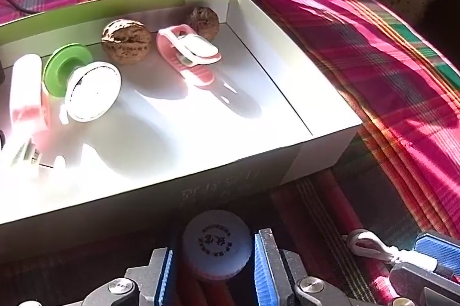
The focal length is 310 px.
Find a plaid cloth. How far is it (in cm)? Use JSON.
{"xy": [431, 159], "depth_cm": 17.3}
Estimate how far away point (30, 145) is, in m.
0.122
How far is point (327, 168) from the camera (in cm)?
15.9
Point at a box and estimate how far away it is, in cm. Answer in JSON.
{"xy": [174, 148], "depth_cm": 15.4}
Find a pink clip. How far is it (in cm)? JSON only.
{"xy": [188, 51], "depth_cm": 17.3}
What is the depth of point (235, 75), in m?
0.192
